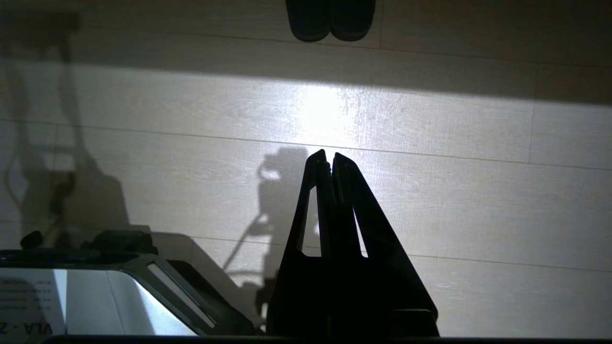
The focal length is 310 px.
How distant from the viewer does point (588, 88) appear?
1.928 feet

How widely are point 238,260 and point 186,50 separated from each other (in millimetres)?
423

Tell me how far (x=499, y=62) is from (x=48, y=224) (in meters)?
0.94

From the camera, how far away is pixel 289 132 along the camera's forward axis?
1.960ft

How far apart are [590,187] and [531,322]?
0.939 ft

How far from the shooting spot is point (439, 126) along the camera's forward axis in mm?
593

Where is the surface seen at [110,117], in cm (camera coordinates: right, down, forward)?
(-38.4, -10.7, 60.1)

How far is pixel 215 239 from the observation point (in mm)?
600

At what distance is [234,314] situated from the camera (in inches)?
22.10

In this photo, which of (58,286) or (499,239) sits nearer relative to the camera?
(58,286)

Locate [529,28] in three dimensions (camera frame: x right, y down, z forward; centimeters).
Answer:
(43.5, -27.9, 59.0)

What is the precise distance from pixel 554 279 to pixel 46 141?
1.03 meters

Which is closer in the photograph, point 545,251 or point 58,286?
point 58,286

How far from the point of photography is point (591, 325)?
0.58m

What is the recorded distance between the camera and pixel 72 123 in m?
0.60

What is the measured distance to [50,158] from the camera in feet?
1.97

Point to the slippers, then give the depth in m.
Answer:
[330,19], 0.572 m

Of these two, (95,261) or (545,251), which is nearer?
(95,261)
